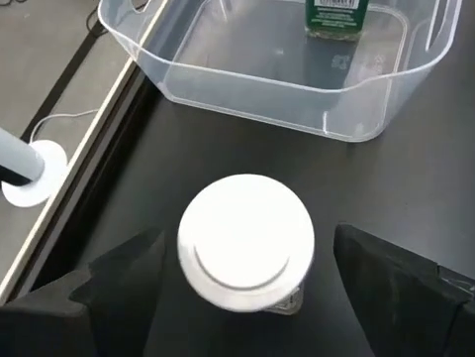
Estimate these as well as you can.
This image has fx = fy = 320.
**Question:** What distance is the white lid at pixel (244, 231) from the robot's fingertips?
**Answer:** 0.008 meters.

